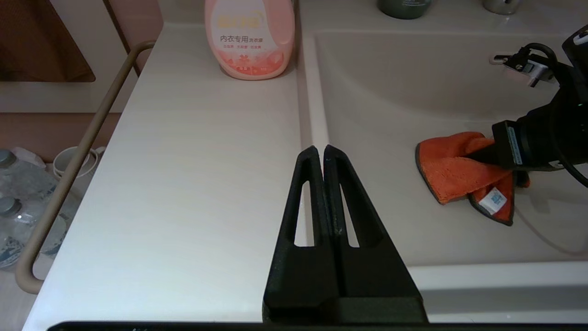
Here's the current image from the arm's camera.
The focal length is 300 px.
* **the point at x=517, y=106-the point at x=237, y=119 closer to camera:** The point at x=237, y=119.
* **d(the counter near x=192, y=160, the towel near x=455, y=168):** 33.7 centimeters.
* **the counter near x=192, y=160 depth value:** 36.0 centimeters.
